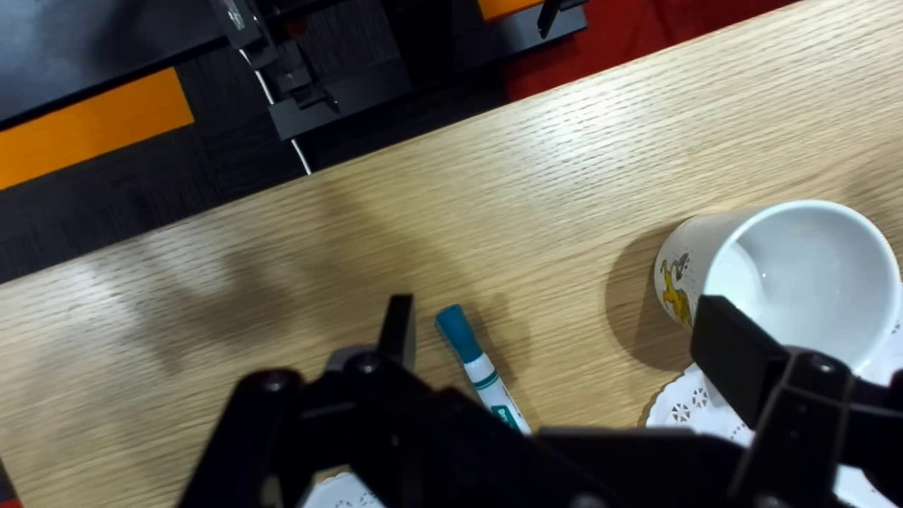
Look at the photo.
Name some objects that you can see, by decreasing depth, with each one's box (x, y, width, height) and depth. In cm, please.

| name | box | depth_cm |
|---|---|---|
| white paper doily | [646, 308, 257, 200] | 33.9 |
| teal marker | [435, 305, 96, 130] | 31.7 |
| white mug | [653, 200, 248, 172] | 28.0 |

